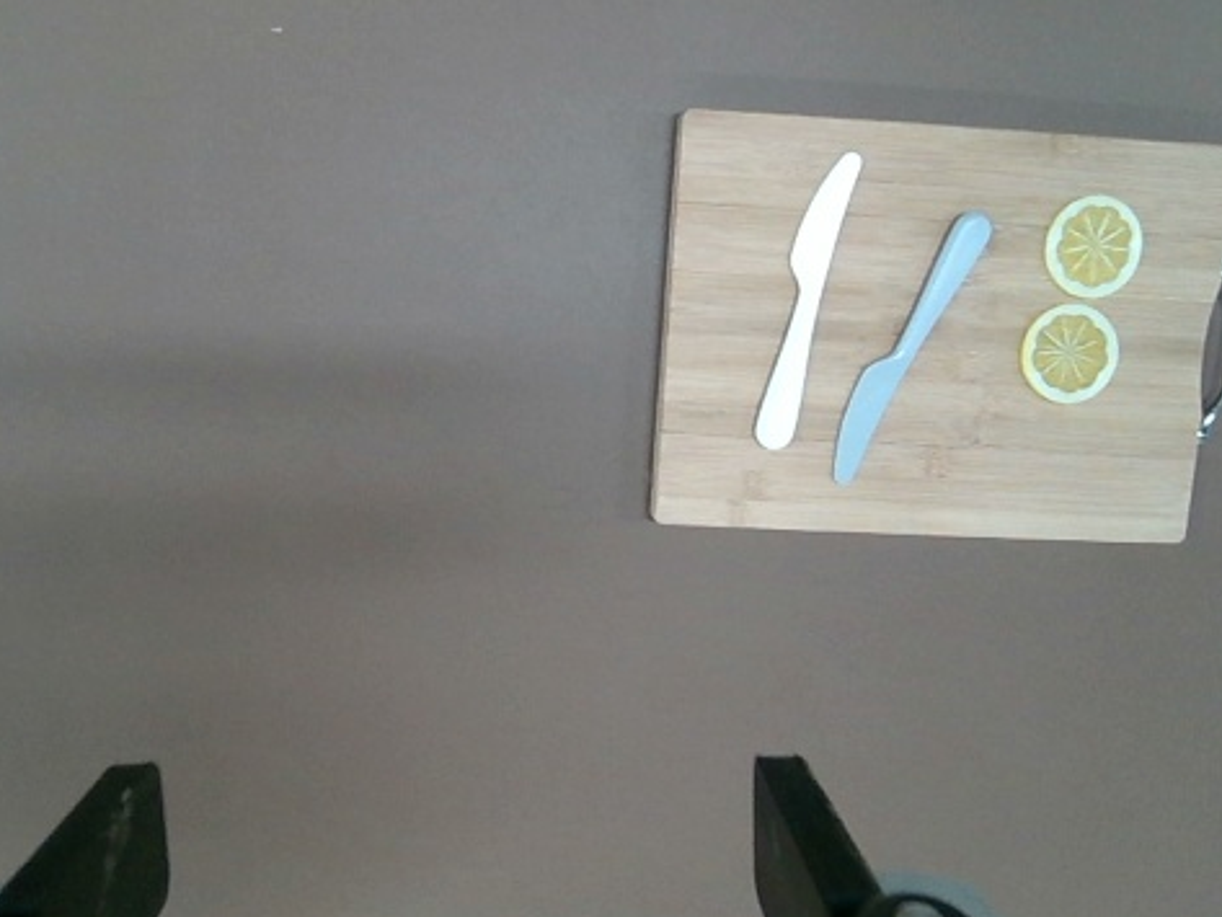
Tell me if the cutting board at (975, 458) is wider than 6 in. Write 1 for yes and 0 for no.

1

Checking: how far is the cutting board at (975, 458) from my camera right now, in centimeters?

58.9 cm.

